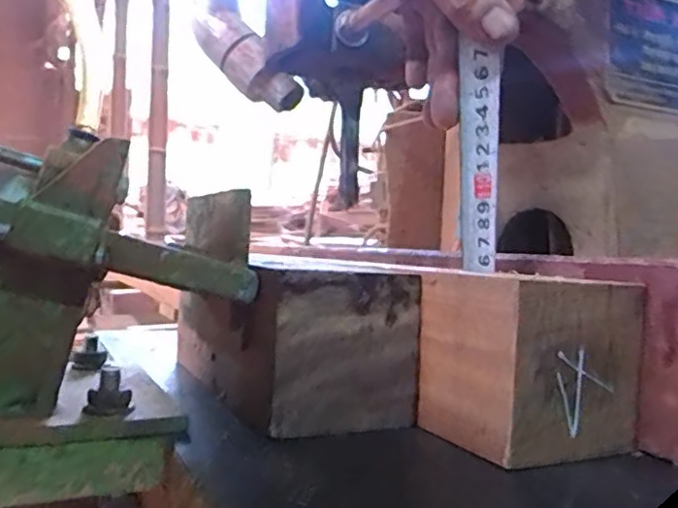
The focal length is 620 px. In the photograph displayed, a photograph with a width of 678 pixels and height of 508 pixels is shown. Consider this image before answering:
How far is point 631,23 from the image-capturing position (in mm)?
506

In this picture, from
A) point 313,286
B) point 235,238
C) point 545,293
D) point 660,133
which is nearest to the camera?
point 545,293

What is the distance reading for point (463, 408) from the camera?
0.888ft

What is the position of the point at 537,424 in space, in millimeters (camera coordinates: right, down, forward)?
(80, 69, 250)

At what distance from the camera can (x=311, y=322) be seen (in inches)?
10.96

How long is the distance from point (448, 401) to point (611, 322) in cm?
7.8

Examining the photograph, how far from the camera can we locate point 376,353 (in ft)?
0.951

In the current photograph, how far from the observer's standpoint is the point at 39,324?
264 mm

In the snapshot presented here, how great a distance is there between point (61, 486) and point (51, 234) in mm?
103

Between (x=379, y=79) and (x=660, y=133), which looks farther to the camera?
(x=660, y=133)

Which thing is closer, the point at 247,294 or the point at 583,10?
the point at 247,294

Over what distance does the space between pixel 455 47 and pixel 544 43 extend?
0.187m

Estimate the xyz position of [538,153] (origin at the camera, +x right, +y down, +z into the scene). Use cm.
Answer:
(17.9, -9.0, 55.2)

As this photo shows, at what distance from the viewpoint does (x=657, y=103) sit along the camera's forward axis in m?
0.520

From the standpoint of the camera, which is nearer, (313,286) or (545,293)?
(545,293)

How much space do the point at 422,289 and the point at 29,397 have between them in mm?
182

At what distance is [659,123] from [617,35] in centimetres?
8.4

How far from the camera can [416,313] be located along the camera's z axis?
0.301m

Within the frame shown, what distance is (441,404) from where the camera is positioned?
283 millimetres

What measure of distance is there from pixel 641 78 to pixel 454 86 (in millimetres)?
265

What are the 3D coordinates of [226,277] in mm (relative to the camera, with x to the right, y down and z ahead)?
(-51, 11, 282)

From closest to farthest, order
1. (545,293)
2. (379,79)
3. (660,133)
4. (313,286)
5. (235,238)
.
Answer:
(545,293)
(313,286)
(235,238)
(379,79)
(660,133)

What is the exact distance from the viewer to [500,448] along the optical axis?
0.249 metres
